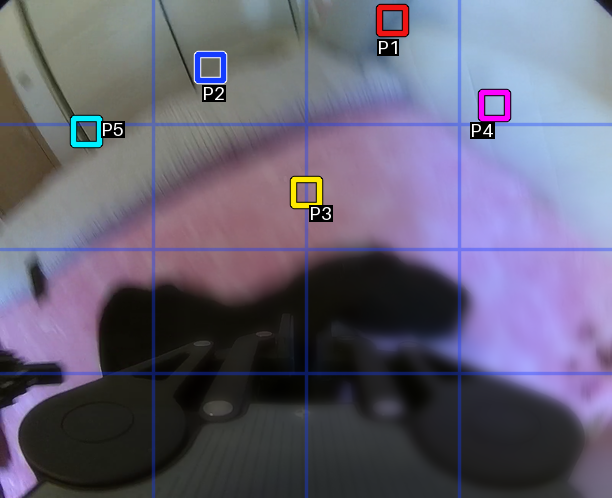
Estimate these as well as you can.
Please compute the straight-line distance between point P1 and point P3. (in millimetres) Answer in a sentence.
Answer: Point P1 and point P3 are 601 millimetres apart.
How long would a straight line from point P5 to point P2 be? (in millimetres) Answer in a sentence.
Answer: In the real scene, point P5 and point P2 are separated by 1003 millimetres, point to point.
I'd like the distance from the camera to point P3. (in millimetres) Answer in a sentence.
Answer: The distance between the lens and point P3 is 627 millimetres.
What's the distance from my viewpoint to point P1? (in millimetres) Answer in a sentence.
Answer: Point P1 has a depth from the camera of 581 millimetres.
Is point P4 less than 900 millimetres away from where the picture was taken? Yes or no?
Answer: Yes
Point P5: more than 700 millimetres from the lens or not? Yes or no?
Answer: Yes
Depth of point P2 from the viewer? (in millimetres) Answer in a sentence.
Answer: Relative to the camera, point P2 sits at a depth of 1442 millimetres.
